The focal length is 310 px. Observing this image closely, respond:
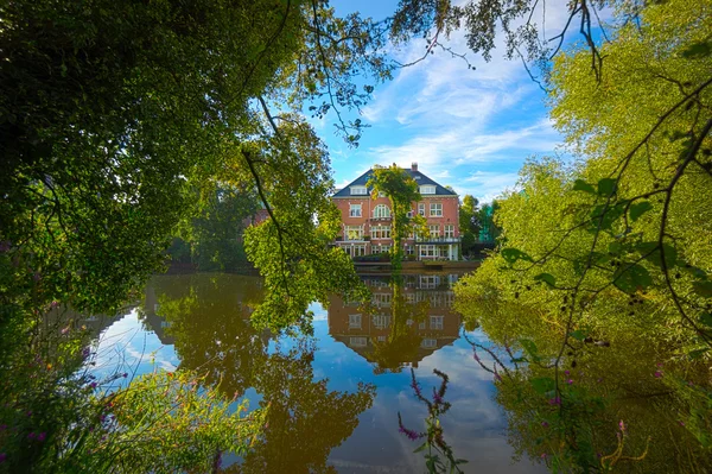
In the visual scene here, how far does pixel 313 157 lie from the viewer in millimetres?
6609

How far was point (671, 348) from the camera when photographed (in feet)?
25.3

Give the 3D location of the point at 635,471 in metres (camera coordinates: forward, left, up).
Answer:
(3.76, -3.40, -2.84)

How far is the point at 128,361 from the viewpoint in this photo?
7449 millimetres

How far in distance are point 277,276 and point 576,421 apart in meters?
4.78

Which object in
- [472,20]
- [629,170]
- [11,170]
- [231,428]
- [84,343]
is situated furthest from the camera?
[629,170]

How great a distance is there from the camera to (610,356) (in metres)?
7.34

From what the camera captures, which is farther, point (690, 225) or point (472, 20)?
point (690, 225)

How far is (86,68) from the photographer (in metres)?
2.85

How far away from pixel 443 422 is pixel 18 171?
6.71 metres

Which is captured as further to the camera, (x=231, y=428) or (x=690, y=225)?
(x=690, y=225)

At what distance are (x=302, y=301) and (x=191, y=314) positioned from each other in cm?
1010

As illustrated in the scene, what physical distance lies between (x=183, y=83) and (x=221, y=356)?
734 centimetres

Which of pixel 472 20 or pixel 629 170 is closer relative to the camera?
pixel 472 20

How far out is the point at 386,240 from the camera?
3719 centimetres

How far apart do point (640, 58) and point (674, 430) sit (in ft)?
23.1

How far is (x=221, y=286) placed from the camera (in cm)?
2200

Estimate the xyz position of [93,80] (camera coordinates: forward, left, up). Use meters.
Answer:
(2.84, 2.42, 1.44)

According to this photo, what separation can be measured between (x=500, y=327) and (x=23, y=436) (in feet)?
36.6

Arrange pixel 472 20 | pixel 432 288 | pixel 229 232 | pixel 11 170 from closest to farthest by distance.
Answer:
pixel 11 170 < pixel 472 20 < pixel 432 288 < pixel 229 232

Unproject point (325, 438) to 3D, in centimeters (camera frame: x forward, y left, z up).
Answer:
(518, 51, -338)

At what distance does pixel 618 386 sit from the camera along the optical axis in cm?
568

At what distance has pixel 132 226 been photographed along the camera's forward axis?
3455 millimetres
